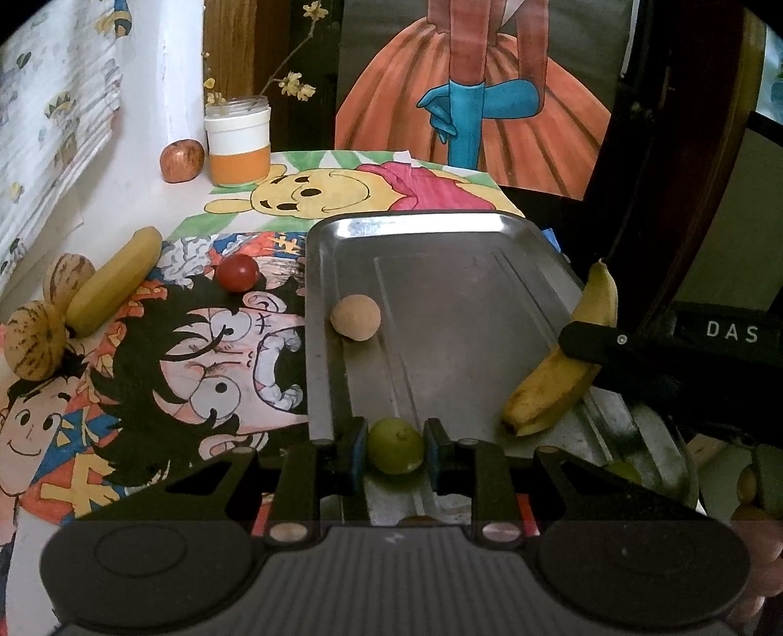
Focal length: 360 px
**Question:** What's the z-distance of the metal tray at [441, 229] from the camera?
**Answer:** 316mm.

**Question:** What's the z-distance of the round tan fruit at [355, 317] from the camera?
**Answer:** 205mm.

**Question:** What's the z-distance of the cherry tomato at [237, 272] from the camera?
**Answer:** 233mm.

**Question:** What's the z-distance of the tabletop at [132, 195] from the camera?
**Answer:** 355mm.

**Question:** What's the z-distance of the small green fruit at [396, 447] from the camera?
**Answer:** 144mm.

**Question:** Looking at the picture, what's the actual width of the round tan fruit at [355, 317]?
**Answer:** 29mm.

